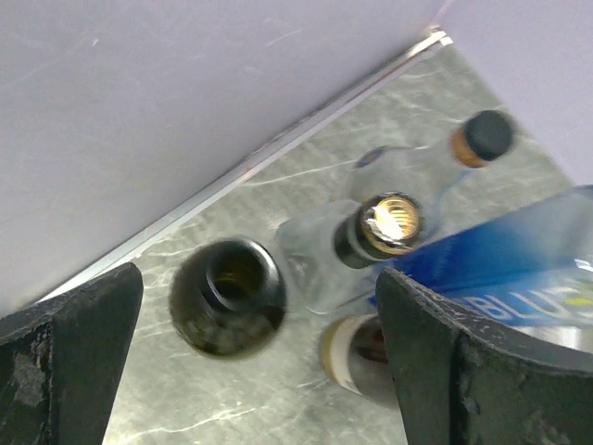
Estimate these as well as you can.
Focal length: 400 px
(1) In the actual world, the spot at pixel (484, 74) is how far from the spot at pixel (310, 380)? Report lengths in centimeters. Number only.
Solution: 46.7
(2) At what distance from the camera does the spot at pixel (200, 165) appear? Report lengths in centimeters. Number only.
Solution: 40.2
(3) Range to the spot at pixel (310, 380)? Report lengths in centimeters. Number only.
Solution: 42.0
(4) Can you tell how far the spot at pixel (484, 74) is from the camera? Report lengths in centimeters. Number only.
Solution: 56.7
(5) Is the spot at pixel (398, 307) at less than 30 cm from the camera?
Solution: yes
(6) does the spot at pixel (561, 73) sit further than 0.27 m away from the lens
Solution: yes
